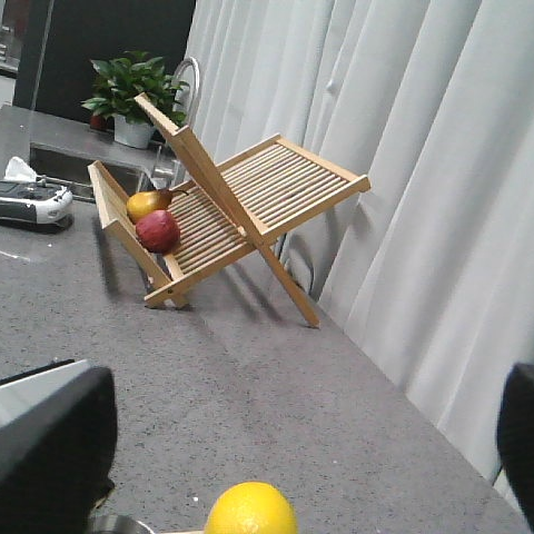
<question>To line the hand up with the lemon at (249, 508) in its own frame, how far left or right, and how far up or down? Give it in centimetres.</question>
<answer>4.4cm left, 22.4cm down</answer>
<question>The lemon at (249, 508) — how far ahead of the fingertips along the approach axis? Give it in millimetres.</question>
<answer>193mm</answer>
